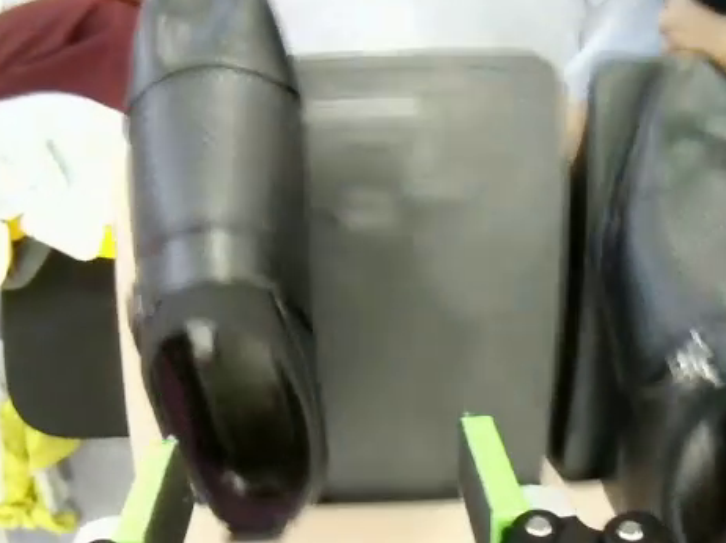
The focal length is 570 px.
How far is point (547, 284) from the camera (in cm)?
28.3
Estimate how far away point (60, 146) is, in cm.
71.0
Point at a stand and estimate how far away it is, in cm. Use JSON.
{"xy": [439, 267], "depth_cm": 28.5}
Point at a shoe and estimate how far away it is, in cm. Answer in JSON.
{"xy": [220, 220], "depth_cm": 21.2}
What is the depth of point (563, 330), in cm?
30.6
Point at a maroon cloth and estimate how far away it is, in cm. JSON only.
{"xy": [0, 63], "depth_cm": 56.0}
